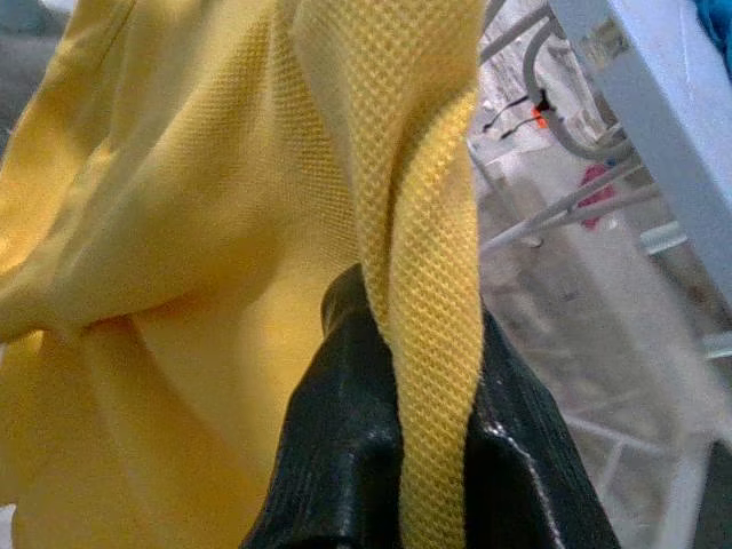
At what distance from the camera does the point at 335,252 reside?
0.312 ft

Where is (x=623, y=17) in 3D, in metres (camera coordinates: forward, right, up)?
(0.377, 0.210, 0.205)

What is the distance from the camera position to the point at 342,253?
0.09 m

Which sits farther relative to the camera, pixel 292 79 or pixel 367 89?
pixel 292 79

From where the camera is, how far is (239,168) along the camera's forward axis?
0.324 feet

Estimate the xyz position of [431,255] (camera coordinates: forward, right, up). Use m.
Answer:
(0.057, 0.008, 0.002)

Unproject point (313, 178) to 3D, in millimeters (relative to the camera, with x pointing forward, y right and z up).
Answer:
(88, -10, 17)

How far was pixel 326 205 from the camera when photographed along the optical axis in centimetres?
9.0

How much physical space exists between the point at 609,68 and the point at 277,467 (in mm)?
446

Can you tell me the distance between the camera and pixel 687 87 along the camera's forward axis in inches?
15.90

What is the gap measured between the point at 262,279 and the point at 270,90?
0.04 m

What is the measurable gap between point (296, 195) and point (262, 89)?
21mm

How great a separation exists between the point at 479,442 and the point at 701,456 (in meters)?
1.05

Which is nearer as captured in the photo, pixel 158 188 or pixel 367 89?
pixel 367 89

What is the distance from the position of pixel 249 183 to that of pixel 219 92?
0.062ft

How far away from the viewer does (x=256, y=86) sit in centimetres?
8.9

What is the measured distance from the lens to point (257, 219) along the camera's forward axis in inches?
4.10

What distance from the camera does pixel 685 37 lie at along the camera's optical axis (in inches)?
17.07

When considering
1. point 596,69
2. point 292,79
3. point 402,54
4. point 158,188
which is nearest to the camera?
point 402,54

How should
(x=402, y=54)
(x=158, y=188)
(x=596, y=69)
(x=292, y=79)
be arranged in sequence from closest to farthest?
(x=402, y=54) → (x=292, y=79) → (x=158, y=188) → (x=596, y=69)

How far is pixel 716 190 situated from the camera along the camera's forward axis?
38.3cm

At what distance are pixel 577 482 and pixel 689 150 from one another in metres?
0.43

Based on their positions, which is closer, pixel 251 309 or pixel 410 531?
pixel 410 531
